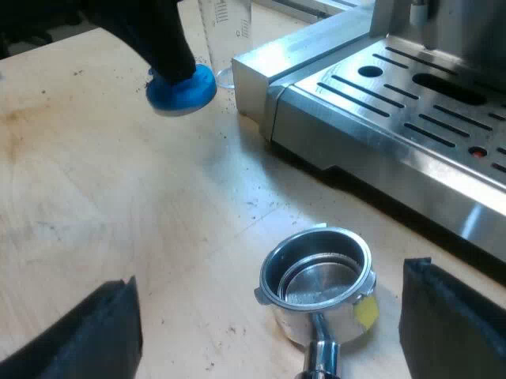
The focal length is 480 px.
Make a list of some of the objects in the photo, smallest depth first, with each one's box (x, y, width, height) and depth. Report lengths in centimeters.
1. metal portafilter: [255, 227, 123, 152], 27.1 cm
2. silver espresso machine: [232, 0, 274, 261], 33.9 cm
3. clear measuring cylinder: [198, 0, 53, 88], 43.8 cm

